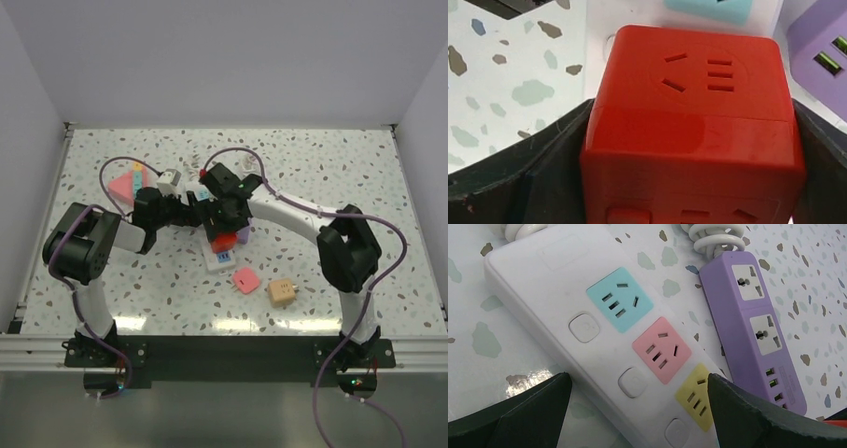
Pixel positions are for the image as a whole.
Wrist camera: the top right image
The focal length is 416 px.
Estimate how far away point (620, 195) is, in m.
0.113
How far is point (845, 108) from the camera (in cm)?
17.5
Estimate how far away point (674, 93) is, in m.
0.122
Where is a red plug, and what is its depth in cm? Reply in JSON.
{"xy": [692, 105], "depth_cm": 11.9}
